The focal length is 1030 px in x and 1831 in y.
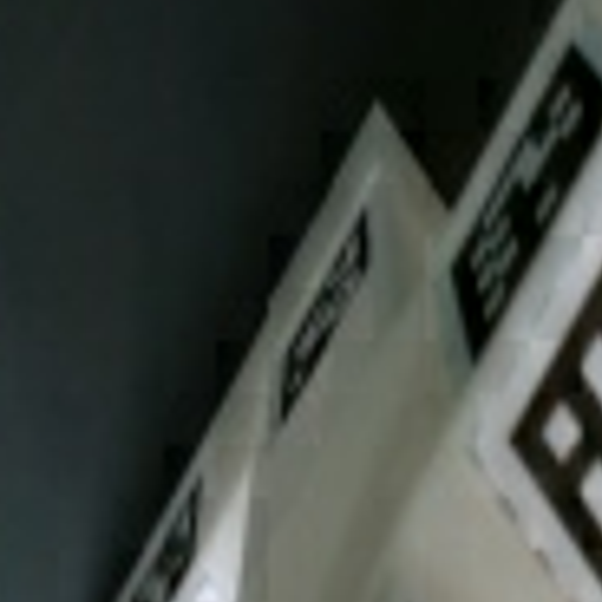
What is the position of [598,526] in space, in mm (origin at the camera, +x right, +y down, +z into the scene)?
(27, 12, 92)

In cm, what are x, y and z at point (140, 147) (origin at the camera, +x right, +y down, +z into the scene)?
(-2.9, -1.6, 19.3)

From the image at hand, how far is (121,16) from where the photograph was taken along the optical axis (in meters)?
0.19

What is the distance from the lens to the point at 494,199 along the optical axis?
10.8 centimetres

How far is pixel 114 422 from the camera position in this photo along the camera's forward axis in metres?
0.20

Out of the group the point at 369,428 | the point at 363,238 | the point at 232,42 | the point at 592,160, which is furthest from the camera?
the point at 232,42

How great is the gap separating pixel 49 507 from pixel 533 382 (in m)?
0.14

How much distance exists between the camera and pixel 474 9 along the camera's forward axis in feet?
0.61

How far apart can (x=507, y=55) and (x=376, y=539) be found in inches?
4.13

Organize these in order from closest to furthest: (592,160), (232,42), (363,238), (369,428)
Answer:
(592,160)
(369,428)
(363,238)
(232,42)

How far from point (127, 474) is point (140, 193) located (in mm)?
31

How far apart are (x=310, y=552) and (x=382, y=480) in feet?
0.04

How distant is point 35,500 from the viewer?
205mm

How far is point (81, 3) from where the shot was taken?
18.9 cm

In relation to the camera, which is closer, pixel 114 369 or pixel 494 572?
pixel 494 572

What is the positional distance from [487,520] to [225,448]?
0.314ft

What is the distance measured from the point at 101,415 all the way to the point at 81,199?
0.078 ft

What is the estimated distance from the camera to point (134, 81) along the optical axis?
0.628 ft

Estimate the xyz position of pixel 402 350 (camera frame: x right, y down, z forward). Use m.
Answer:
(0.011, 0.003, 0.113)

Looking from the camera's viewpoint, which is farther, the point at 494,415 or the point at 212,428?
the point at 212,428

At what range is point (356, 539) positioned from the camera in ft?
0.33

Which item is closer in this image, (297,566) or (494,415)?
(494,415)

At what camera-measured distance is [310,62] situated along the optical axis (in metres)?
0.19
